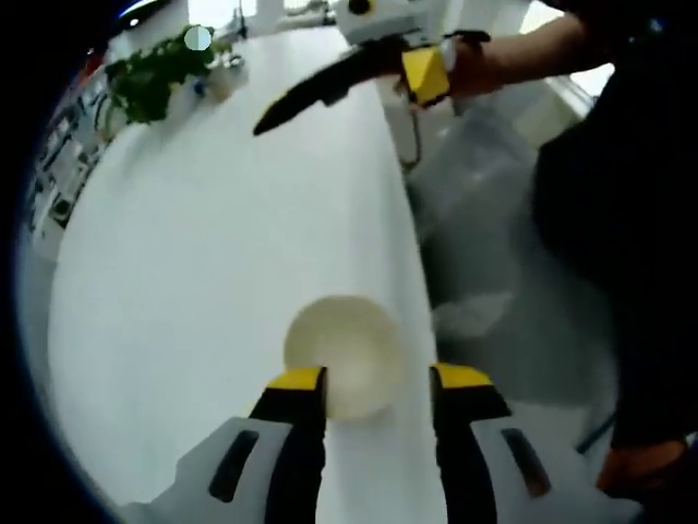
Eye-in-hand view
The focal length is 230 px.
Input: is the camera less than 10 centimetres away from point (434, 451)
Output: no
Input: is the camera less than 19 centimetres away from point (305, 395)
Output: yes
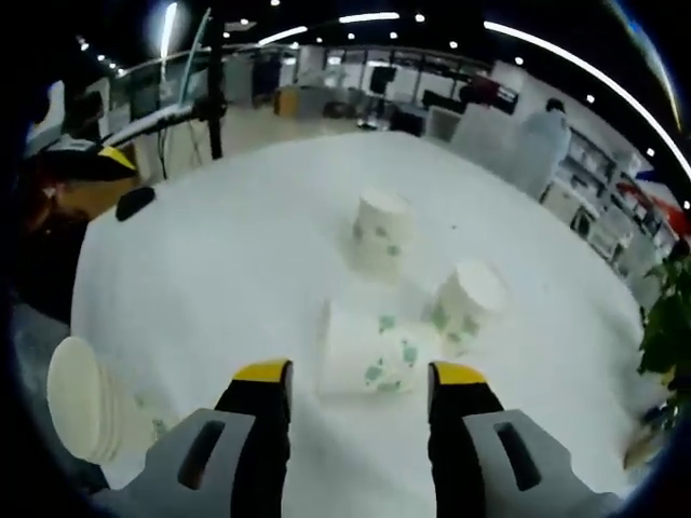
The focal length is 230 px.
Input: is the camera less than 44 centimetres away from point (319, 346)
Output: yes
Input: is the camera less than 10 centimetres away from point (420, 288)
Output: no
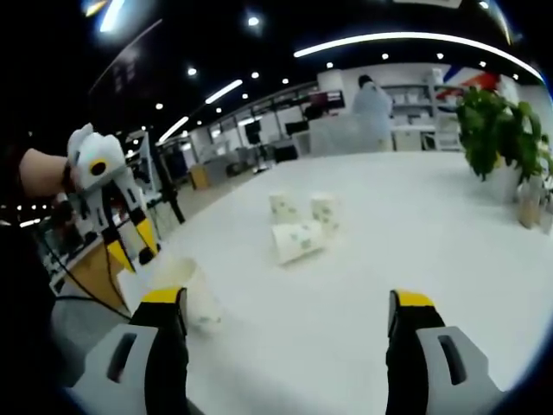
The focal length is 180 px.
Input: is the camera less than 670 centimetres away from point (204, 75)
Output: yes
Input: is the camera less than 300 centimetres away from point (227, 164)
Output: no
